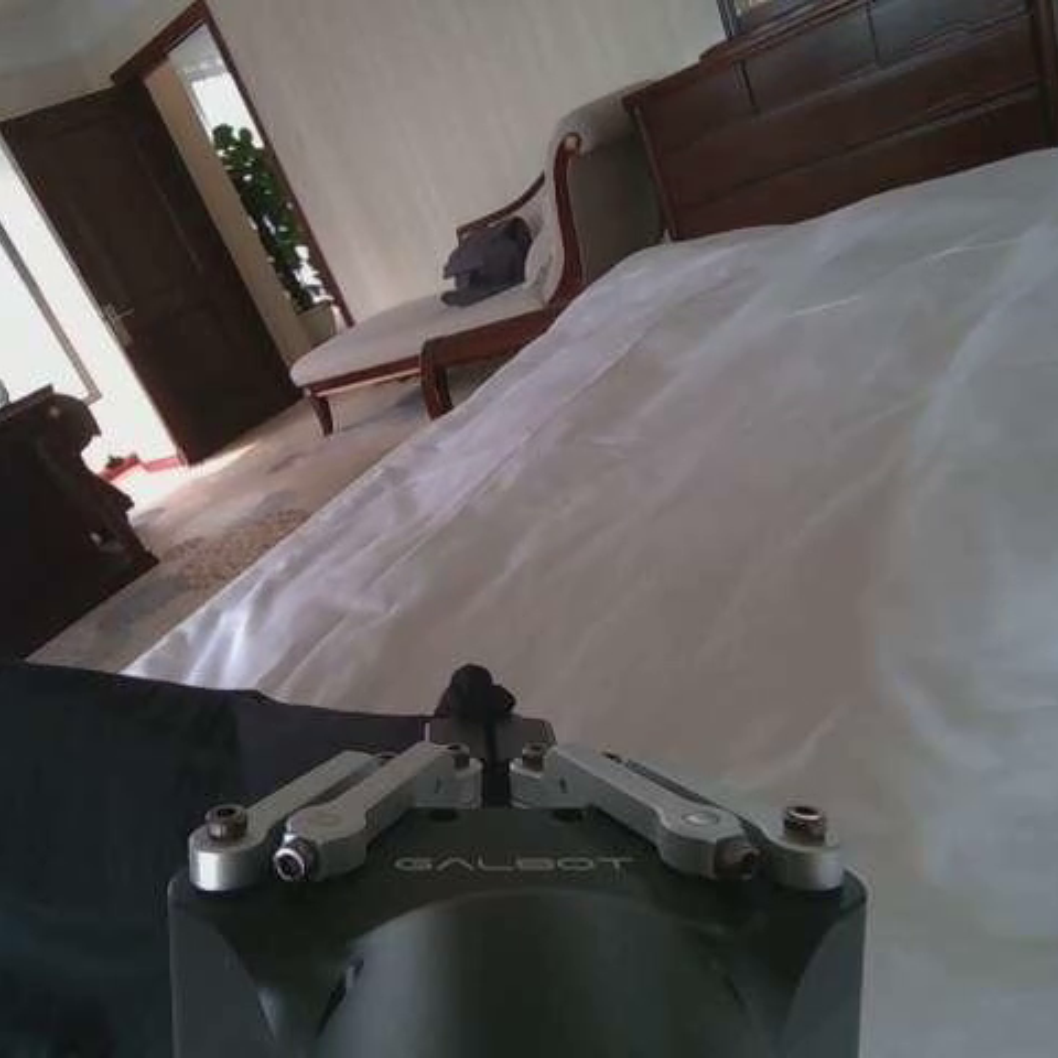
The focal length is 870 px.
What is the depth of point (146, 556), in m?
3.555
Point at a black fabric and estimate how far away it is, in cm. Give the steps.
Location: (488, 258)
Endpoints: (448, 277), (529, 243)
Span in the image = √((529 − 448)² + (277 − 243)²) = 88 px
Real span ≈ 36.1 cm
Distance from the camera = focal length × real span / span in the image = 870 × 36.1 / 88 = 356.9 cm
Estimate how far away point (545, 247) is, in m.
3.169
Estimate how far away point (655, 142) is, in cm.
283.4
